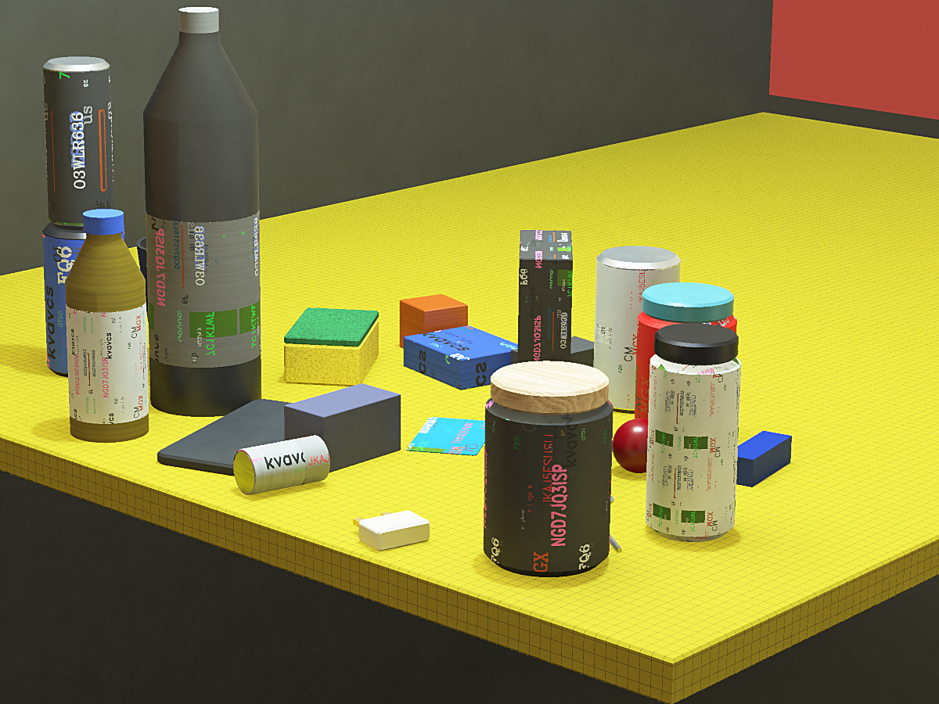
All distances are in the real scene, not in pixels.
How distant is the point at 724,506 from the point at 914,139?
4.963 ft

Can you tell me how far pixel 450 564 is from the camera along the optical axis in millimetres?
1619

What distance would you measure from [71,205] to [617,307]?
44.8 centimetres

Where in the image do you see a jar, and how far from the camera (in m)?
(548, 468), 1.572 m

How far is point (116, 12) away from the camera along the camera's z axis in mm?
2401

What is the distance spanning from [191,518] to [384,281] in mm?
645

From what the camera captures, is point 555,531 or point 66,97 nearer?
point 555,531

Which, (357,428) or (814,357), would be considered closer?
(357,428)

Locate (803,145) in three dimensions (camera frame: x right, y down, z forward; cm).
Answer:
(40.8, -25.2, 302.9)

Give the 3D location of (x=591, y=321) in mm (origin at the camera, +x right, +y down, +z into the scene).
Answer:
(109, -27, 2215)

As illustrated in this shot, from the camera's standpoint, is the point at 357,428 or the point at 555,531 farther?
the point at 357,428

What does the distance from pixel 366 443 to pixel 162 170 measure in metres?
0.266

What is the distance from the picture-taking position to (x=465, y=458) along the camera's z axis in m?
1.833

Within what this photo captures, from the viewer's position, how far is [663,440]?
5.408 feet

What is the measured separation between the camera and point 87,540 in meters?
2.502

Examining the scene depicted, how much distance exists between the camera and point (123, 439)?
1.863 metres

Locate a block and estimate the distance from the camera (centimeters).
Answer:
(762, 457), 178.4 centimeters

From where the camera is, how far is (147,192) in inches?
74.96

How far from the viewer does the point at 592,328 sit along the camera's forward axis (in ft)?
7.198
